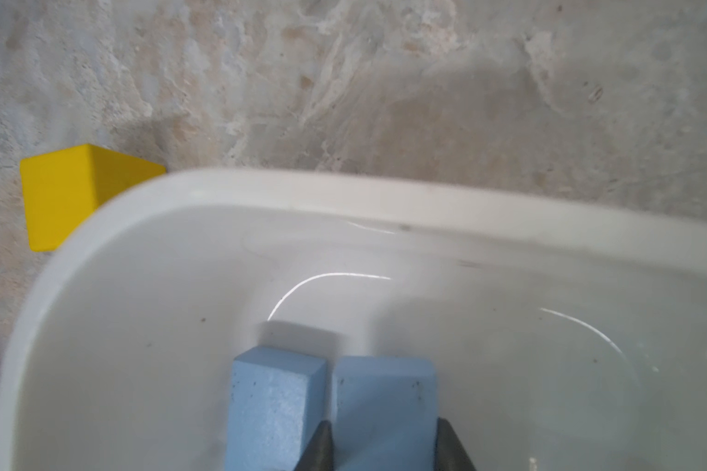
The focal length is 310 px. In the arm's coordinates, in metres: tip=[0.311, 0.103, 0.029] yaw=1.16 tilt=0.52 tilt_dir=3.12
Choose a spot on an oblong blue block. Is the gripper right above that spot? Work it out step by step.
Oblong blue block: at (383, 385)
Where the gripper would land: (383, 434)
Gap right in the picture ≈ 0.002 m
Gap up in the picture ≈ 0.018 m
Picture right, in the arm's axes = (cos(yaw), sin(yaw)) = (cos(1.16), sin(1.16)) = (0.399, 0.917)
Picture up, in the arm's axes = (-sin(yaw), cos(yaw)) = (-0.917, 0.399)
Move = gap right · picture right + gap up · picture up = 0.002 · (0.399, 0.917) + 0.018 · (-0.917, 0.399) = (-0.016, 0.009) m
Goal = tip + move = (0.311, 0.103) + (-0.016, 0.009) = (0.295, 0.112) m
Length of the move = √((-0.016)² + 0.009²) = 0.018 m
Lined up (within 0.02 m)? 0.018 < 0.02, so yes
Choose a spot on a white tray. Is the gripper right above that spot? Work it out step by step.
White tray: at (383, 193)
Where the gripper would land: (383, 434)
Gap right in the picture ≈ 0.011 m
Gap up in the picture ≈ 0.058 m
Picture right, in the arm's axes = (cos(yaw), sin(yaw)) = (cos(1.16), sin(1.16)) = (0.399, 0.917)
Picture up, in the arm's axes = (-sin(yaw), cos(yaw)) = (-0.917, 0.399)
Move = gap right · picture right + gap up · picture up = 0.011 · (0.399, 0.917) + 0.058 · (-0.917, 0.399) = (-0.049, 0.033) m
Goal = tip + move = (0.311, 0.103) + (-0.049, 0.033) = (0.262, 0.136) m
Length of the move = √((-0.049)² + 0.033²) = 0.059 m
Lined up (within 0.02 m)? 0.059 ≥ 0.02, so no
